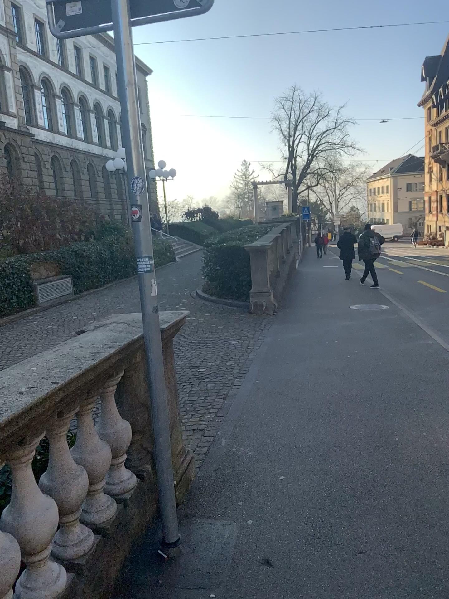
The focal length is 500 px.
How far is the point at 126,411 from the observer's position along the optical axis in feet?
9.38

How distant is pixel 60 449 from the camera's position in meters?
1.91

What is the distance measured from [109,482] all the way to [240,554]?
0.74 metres

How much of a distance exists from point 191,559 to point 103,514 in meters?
0.49

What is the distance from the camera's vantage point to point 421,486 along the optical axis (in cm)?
293

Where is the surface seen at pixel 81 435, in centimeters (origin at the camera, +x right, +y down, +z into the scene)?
(-63, 63, 220)

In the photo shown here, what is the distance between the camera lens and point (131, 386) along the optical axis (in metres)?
2.85

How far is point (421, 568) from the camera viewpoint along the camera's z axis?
224cm

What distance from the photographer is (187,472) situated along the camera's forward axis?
3.11m

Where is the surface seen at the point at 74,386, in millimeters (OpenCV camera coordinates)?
(-550, 344, 1838)

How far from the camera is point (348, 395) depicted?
4512mm

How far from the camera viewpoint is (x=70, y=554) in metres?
1.99

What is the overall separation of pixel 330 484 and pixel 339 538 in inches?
20.4

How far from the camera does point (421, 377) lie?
4965 millimetres

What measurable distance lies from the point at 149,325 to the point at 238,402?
224cm

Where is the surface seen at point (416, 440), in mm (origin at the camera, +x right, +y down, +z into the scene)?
(1386, 1056, 3572)

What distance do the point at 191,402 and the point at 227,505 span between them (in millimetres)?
1890
